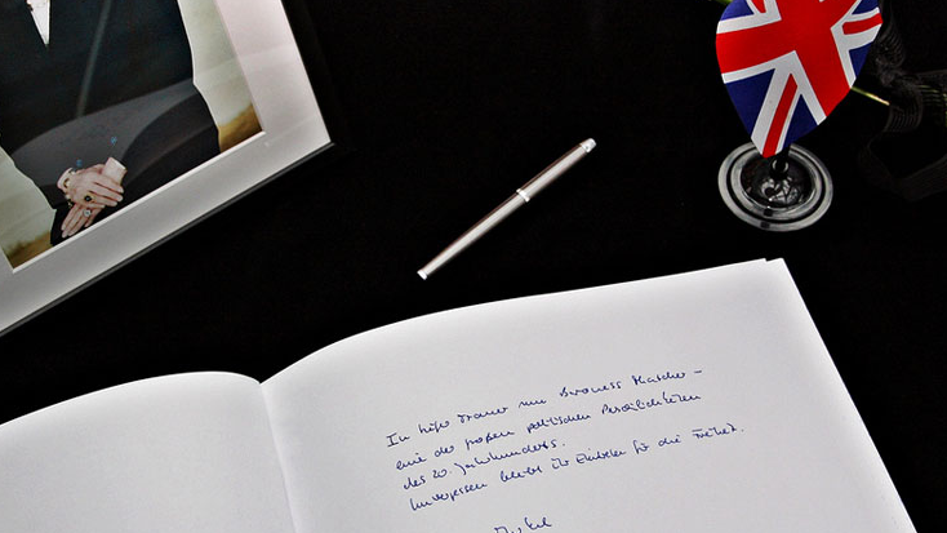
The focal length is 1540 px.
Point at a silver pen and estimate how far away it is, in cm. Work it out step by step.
Pixel: (510, 205)
Edge pixels: (419, 276), (594, 141)
Apparent size = √((594 − 419)² + (276 − 141)²) = 221 px
Physical size ≈ 14.1 cm
Distance from the camera = focal length × physical size ÷ apparent size = 1540 × 14.1 ÷ 221 = 98.3 cm
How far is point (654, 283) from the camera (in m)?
0.947
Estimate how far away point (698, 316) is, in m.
0.934
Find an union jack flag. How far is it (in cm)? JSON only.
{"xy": [804, 18], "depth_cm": 83.3}
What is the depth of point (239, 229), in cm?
100.6
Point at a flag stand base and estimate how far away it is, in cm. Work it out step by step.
Pixel: (776, 187)
Edge pixels: (717, 180), (831, 196)
Apparent size = √((831 − 717)² + (196 − 180)²) = 115 px
Physical size ≈ 7.3 cm
Distance from the camera = focal length × physical size ÷ apparent size = 1540 × 7.3 ÷ 115 = 97.8 cm
